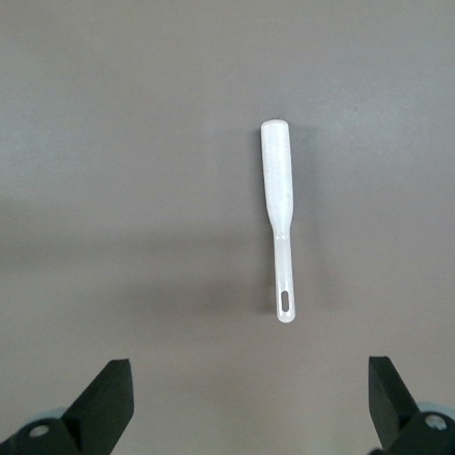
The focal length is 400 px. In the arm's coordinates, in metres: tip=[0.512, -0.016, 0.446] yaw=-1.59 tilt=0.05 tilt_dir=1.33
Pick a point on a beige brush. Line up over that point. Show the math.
Beige brush: pixel (278, 206)
Spot straight below the gripper: (280, 230)
Offset right in the picture ≈ -0.003 m
Offset up in the picture ≈ 0.033 m
Picture right, in the arm's axes = (cos(yaw), sin(yaw)) = (cos(-1.59), sin(-1.59)) = (-0.019, -1.000)
Picture up, in the arm's axes = (-sin(yaw), cos(yaw)) = (1.000, -0.019)
Move = offset right × picture right + offset up × picture up = -0.003 × (-0.019, -1.000) + 0.033 × (1.000, -0.019) = (0.033, 0.002) m
New position = tip + move = (0.512, -0.016) + (0.033, 0.002) = (0.545, -0.014) m
Distance to move = √(0.033² + 0.002²) = 0.033 m
Lined up before the move (within 0.02 m)? 0.033 ≥ 0.02, so no
